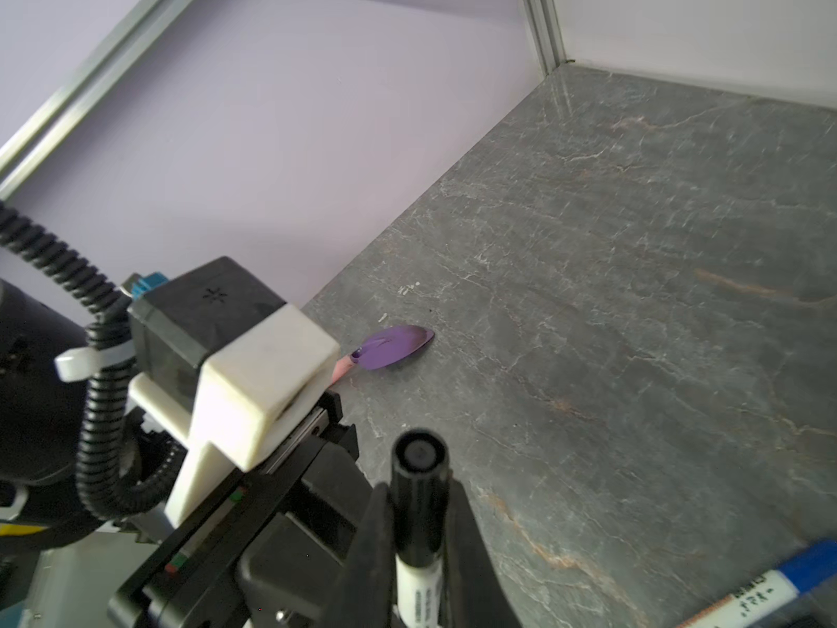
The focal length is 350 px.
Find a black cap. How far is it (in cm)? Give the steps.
Pixel: (420, 456)
Edge pixels: (416, 567), (422, 429)
Span in pixels = √((422 − 416)² + (567 − 429)²) = 138 px
Actual span ≈ 3.3 cm
Depth = focal length × actual span / span in pixels = 350 × 3.3 / 138 = 8.4 cm
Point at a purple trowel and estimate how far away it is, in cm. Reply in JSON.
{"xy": [399, 341], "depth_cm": 45.0}
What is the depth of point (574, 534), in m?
0.27
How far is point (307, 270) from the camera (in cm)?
64.6
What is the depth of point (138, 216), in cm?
50.8
